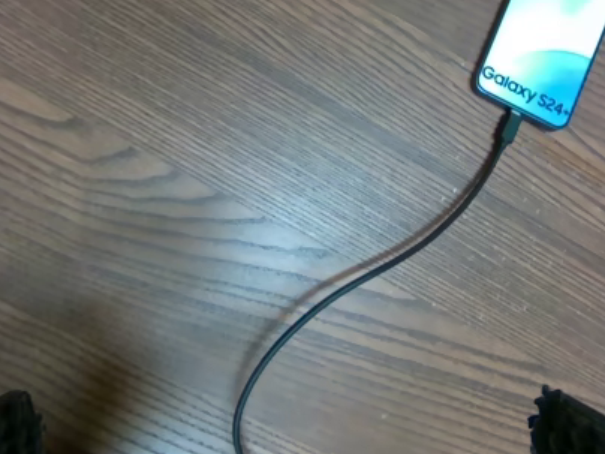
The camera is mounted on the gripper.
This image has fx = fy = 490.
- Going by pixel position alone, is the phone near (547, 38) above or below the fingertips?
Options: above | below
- above
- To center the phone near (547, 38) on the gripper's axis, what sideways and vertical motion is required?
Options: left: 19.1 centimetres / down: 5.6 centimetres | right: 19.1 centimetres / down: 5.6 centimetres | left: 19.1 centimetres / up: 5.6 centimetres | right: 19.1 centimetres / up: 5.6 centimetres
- right: 19.1 centimetres / up: 5.6 centimetres
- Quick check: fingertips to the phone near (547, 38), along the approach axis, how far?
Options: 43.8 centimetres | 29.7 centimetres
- 29.7 centimetres
